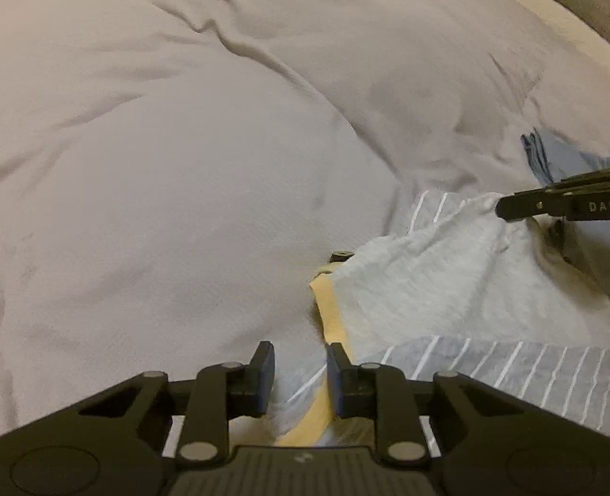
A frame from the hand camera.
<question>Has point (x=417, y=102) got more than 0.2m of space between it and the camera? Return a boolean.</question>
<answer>True</answer>
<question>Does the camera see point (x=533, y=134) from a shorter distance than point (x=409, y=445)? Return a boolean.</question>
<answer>False</answer>
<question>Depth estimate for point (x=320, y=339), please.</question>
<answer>Estimated at 0.187m.</answer>
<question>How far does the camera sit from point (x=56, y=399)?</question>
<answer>0.138m from the camera.</answer>
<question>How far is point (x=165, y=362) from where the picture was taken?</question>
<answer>The camera is 0.164m from point (x=165, y=362).</answer>
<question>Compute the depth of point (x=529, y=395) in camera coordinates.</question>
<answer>0.158m, roughly.</answer>
